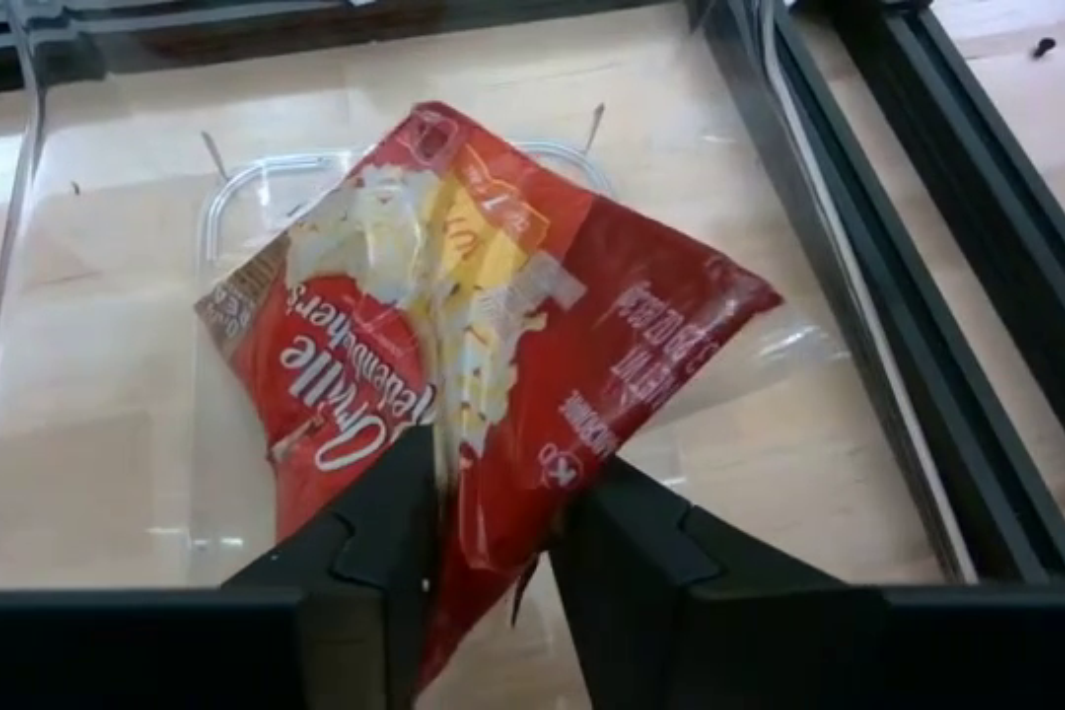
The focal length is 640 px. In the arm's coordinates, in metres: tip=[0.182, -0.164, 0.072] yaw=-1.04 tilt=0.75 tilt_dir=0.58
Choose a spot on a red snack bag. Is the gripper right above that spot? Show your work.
Red snack bag: at (482, 338)
Going straight down, the gripper lands at: (500, 462)
Offset right in the image ≈ -0.003 m
Offset up in the image ≈ 0.013 m
Image right, in the arm's axes = (cos(yaw), sin(yaw)) = (cos(-1.04), sin(-1.04)) = (0.506, -0.862)
Image up, in the arm's axes = (-sin(yaw), cos(yaw)) = (0.862, 0.506)
Move = offset right × image right + offset up × image up = -0.003 × (0.506, -0.862) + 0.013 × (0.862, 0.506) = (0.010, 0.009) m
Goal = tip + move = (0.182, -0.164) + (0.010, 0.009) = (0.192, -0.155) m
Distance to move = √(0.010² + 0.009²) = 0.013 m
Lined up (within 0.02 m)? 0.013 < 0.02, so yes
